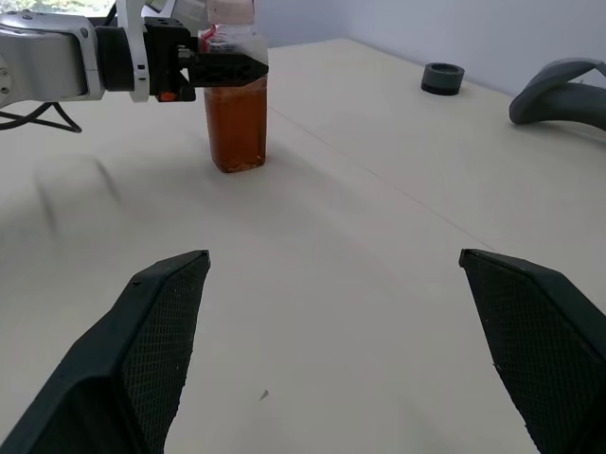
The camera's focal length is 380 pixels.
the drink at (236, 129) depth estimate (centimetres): 36
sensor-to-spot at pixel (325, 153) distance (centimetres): 42
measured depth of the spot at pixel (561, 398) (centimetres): 7
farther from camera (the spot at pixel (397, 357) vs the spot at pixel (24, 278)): spot at pixel (24, 278)
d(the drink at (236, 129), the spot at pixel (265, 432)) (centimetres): 26
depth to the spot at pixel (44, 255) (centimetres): 28
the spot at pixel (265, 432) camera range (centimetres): 18
